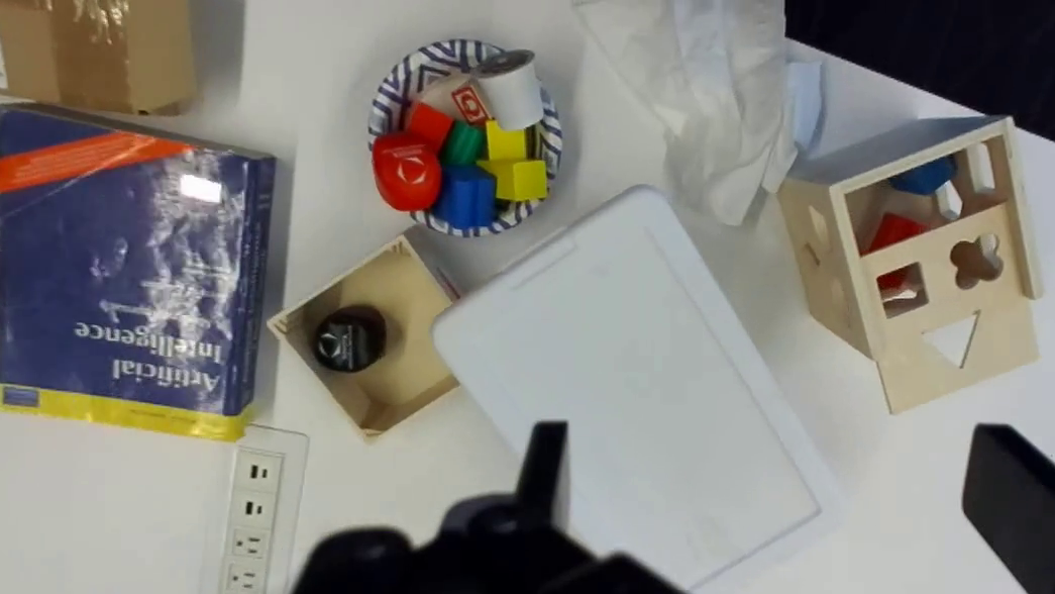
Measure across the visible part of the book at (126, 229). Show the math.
True size ≈ 24.4 cm
Edge pixels: (108, 424), (136, 125)
Size in the image = √((136 - 108)² + (424 - 125)²) = 300 px
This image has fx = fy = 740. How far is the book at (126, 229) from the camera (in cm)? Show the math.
Distance from the camera = focal length × true size / size in the image = 740 × 24.4 / 300 = 60.2 cm
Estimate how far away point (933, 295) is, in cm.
56.6
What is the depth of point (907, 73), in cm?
146.6
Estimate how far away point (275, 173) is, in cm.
61.4
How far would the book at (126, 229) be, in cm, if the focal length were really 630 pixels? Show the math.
Distance from the camera = focal length × true size / size in the image = 630 × 24.4 / 300 = 51.2 cm
